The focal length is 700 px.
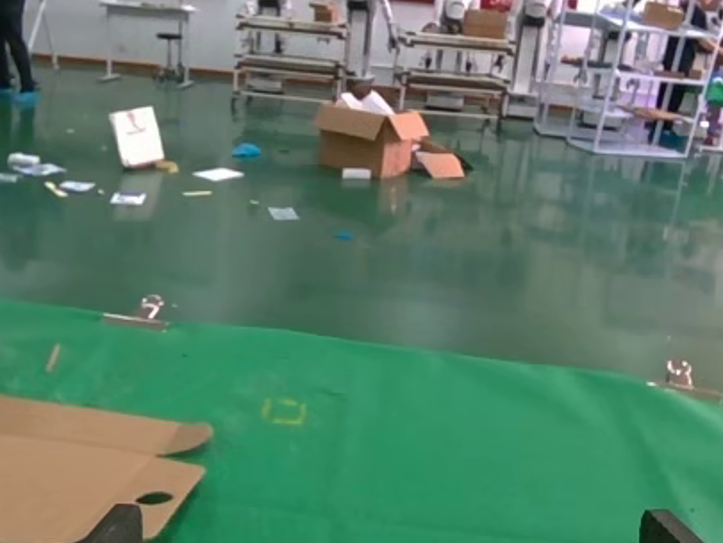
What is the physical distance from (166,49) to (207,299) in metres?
3.51

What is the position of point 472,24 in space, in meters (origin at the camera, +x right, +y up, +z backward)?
(0.799, 1.787, -4.958)

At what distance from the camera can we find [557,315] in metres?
2.73

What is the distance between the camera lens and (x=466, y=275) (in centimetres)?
303.3

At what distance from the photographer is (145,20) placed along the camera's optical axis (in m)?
5.35

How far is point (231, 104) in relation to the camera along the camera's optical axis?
556.3 centimetres

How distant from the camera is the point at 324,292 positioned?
9.148ft

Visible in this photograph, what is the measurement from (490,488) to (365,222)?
118.26 inches

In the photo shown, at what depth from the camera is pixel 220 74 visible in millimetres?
5474

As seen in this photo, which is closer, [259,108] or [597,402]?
[597,402]

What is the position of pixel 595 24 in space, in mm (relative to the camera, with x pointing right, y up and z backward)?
(1608, 1702, -4720)

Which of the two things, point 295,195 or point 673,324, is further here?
point 295,195

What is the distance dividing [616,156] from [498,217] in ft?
5.74

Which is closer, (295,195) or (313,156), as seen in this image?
(295,195)

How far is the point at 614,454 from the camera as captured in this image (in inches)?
24.91

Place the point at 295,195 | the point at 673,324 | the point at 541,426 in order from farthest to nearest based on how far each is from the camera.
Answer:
the point at 295,195 > the point at 673,324 > the point at 541,426

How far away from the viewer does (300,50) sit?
5.34m

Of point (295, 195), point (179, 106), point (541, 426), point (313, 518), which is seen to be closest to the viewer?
point (313, 518)

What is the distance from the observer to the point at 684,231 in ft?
12.21

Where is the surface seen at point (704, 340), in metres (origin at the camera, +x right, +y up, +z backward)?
(1.244, -0.247, -2.567)

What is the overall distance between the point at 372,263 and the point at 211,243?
2.382 feet

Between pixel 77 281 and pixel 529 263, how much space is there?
192.9cm

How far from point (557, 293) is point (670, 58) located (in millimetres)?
2588
